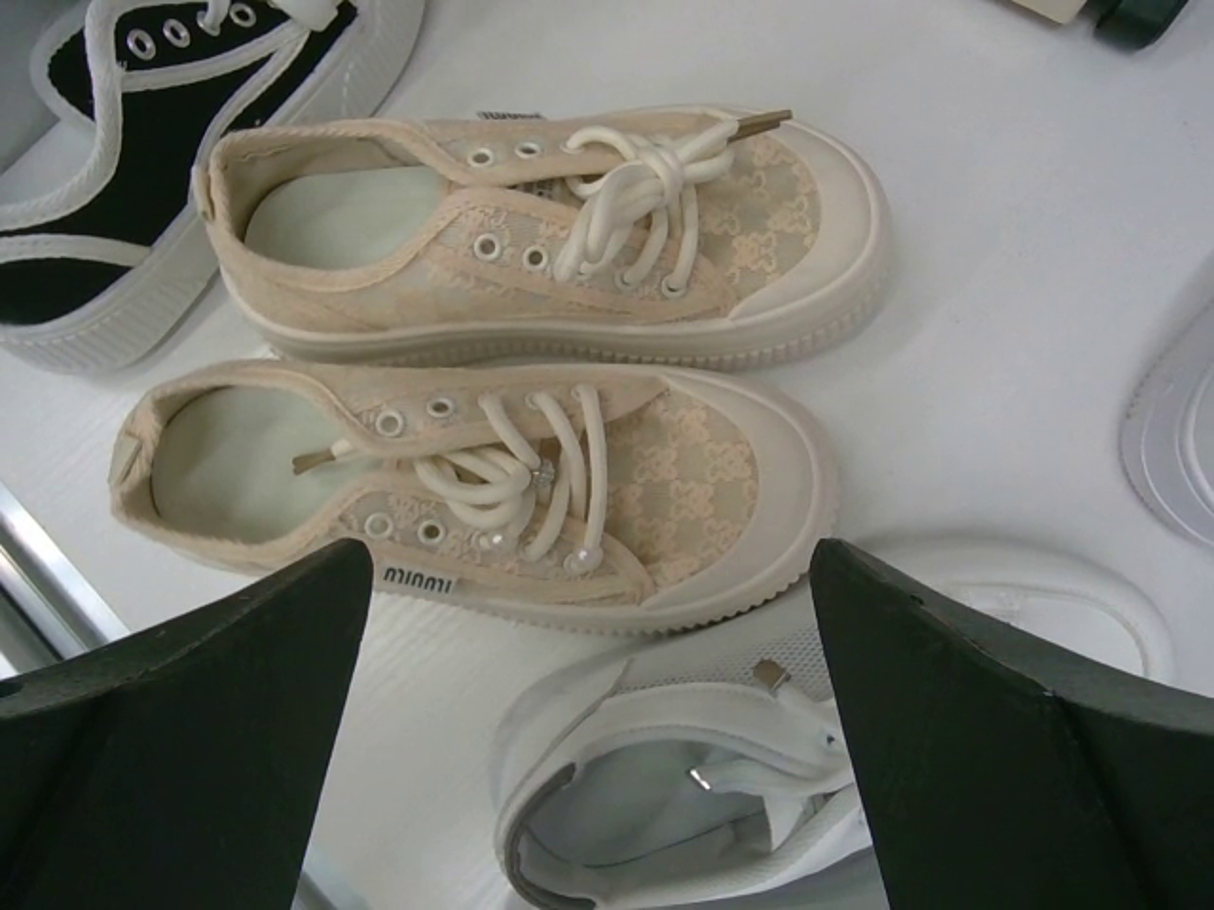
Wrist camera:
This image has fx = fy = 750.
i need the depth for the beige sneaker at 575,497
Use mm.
230

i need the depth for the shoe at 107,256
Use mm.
262

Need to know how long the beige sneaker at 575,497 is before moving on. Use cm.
22.5

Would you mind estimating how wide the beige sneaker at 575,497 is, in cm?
7.7

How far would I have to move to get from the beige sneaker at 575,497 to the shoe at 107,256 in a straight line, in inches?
7.5

